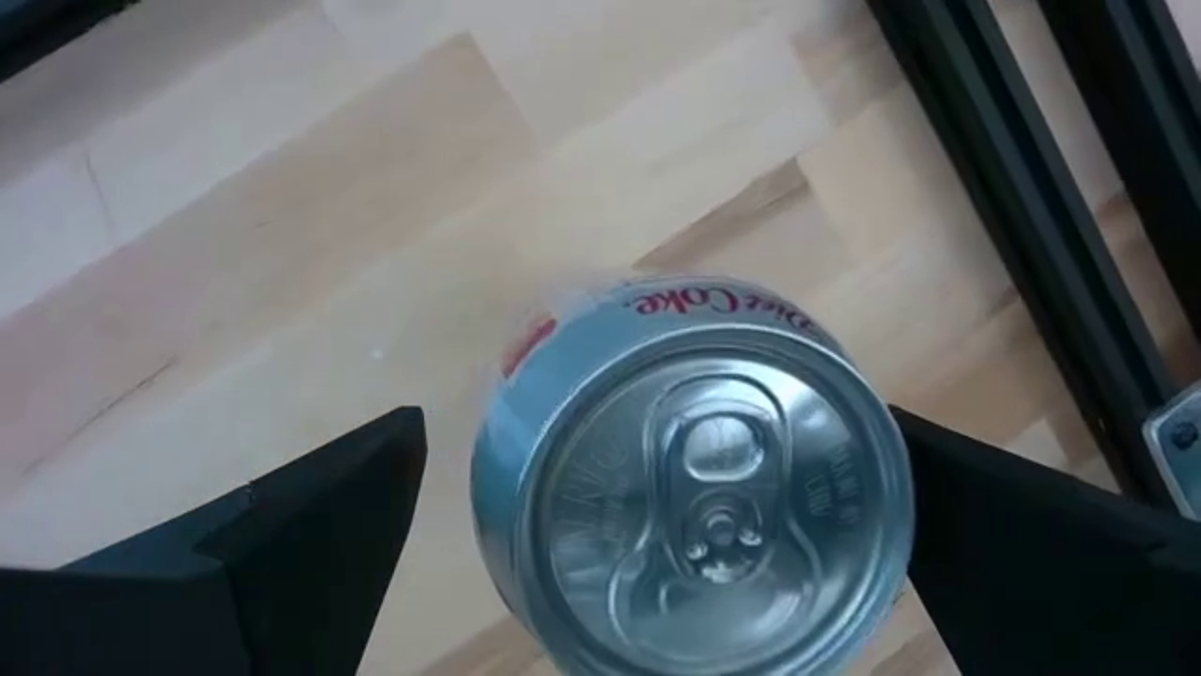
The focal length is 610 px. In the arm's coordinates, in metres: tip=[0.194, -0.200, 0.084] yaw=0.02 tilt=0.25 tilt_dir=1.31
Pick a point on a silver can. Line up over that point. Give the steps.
Silver can: pixel (695, 487)
Going straight down, the gripper lands at: (652, 441)
Offset right in the image ≈ 0.001 m
Offset up in the image ≈ 0.001 m
Image right, in the arm's axes = (cos(yaw), sin(yaw)) = (cos(0.02), sin(0.02)) = (1.000, 0.020)
Image up, in the arm's axes = (-sin(yaw), cos(yaw)) = (-0.020, 1.000)
Move = offset right × image right + offset up × image up = 0.001 × (1.000, 0.020) + 0.001 × (-0.020, 1.000) = (0.001, 0.001) m
New position = tip + move = (0.194, -0.200) + (0.001, 0.001) = (0.195, -0.199) m
Distance to move = √(0.001² + 0.001²) = 0.001 m
Lined up to begin with (within 0.02 m)? 0.001 < 0.02, so yes
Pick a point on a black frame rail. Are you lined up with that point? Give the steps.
Black frame rail: pixel (944, 36)
Going straight down, the gripper lands at: (652, 441)
Offset right in the image ≈ 0.109 m
Offset up in the image ≈ 0.105 m
Image right, in the arm's axes = (cos(yaw), sin(yaw)) = (cos(0.02), sin(0.02)) = (1.000, 0.020)
Image up, in the arm's axes = (-sin(yaw), cos(yaw)) = (-0.020, 1.000)
Move = offset right × image right + offset up × image up = 0.109 × (1.000, 0.020) + 0.105 × (-0.020, 1.000) = (0.107, 0.107) m
New position = tip + move = (0.194, -0.200) + (0.107, 0.107) = (0.301, -0.093) m
Distance to move = √(0.107² + 0.107²) = 0.151 m
Lined up (within 0.02 m)? 0.151 ≥ 0.02, so no
